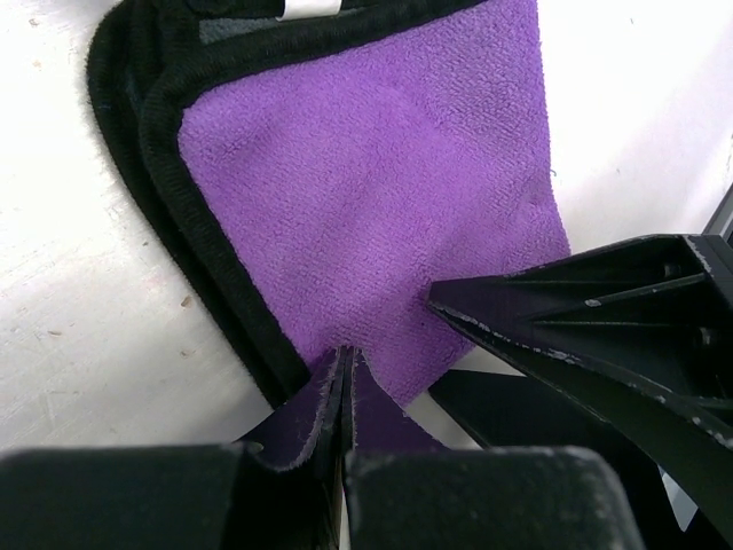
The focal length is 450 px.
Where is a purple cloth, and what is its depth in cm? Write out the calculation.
Location: (375, 171)
Opposite edges: (349, 50), (449, 366)
Size in the image = sqrt((449 - 349)^2 + (366 - 50)^2) = 331 px
Real size ≈ 11.8 cm
Depth = focal length * real size / size in the image = 450 * 11.8 / 331 = 16.0 cm
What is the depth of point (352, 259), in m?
0.147
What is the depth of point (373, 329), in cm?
15.4
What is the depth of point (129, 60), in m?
0.111
